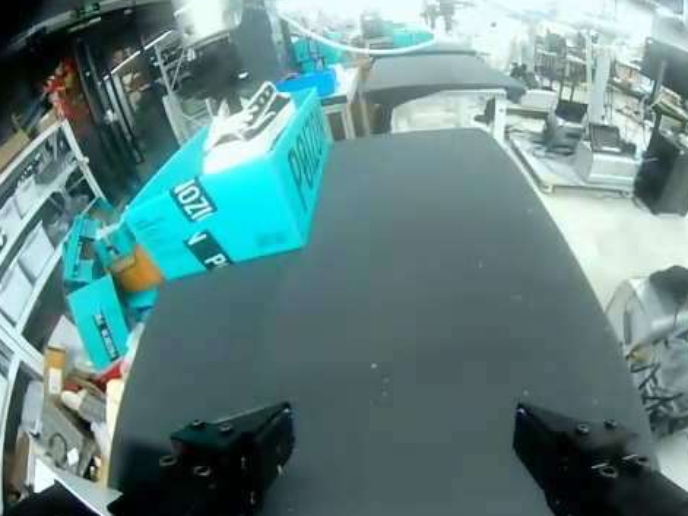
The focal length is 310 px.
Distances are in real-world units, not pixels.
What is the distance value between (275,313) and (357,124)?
4.137 ft

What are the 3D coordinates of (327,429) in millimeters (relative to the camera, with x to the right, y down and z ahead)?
(-21, 162, 265)

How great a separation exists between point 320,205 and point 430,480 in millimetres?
448

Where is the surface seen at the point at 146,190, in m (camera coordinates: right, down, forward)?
(-0.360, -0.131, 0.467)

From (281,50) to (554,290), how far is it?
173.7cm

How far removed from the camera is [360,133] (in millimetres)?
1447

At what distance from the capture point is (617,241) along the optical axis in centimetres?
118.0

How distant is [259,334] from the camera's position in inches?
14.51

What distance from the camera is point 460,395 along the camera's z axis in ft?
0.837

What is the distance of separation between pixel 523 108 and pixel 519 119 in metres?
0.206

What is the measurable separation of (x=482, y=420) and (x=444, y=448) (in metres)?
0.044

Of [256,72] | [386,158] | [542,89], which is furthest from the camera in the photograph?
[542,89]

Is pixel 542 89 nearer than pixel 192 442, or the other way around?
pixel 192 442

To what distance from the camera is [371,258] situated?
0.415m

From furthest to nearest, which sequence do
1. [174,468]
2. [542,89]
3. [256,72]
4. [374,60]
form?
[542,89]
[374,60]
[256,72]
[174,468]

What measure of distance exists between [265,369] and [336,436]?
0.387 feet

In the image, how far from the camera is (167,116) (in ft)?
9.843

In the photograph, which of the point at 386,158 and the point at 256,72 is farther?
the point at 256,72

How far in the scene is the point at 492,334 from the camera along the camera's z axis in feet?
0.957

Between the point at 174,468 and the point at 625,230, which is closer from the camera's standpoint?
the point at 174,468

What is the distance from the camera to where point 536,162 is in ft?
5.508

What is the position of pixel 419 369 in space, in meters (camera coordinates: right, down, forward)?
(0.074, 0.110, 0.287)

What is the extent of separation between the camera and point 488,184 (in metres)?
0.488
